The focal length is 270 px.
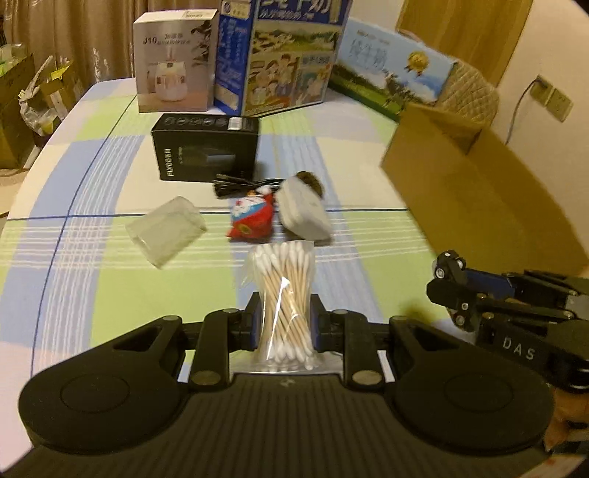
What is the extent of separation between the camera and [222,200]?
32.9cm

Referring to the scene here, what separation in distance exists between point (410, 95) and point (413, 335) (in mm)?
592

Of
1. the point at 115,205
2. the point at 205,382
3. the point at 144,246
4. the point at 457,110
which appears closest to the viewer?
the point at 205,382

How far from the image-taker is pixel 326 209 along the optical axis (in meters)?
0.35

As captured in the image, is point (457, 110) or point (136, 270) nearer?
point (136, 270)

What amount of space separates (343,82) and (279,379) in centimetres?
68.4

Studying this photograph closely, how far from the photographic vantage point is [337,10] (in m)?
0.37

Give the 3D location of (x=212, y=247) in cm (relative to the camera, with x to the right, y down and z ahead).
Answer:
(-8.0, 1.5, 28.5)

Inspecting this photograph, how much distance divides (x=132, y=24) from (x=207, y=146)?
52.89 inches

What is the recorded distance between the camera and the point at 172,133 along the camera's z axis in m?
0.28

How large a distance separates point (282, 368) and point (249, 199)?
196mm

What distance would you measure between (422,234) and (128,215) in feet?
1.27

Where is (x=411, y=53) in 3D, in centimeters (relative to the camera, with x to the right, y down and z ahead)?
(26.2, -38.1, 44.8)

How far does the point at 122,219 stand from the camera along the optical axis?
0.28 m

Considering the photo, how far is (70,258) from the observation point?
23.7cm

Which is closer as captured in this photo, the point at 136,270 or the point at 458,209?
the point at 136,270

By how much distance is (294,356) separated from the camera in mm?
118

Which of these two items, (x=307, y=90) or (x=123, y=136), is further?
(x=307, y=90)

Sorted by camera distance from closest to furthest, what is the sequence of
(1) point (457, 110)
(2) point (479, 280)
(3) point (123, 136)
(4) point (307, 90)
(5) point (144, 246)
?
(2) point (479, 280) < (5) point (144, 246) < (3) point (123, 136) < (4) point (307, 90) < (1) point (457, 110)

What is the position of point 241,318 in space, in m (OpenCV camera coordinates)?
(-0.018, 0.034, 0.106)

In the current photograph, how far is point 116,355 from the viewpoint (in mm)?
61

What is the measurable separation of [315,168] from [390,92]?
1.059ft

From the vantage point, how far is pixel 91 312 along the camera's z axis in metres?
0.21
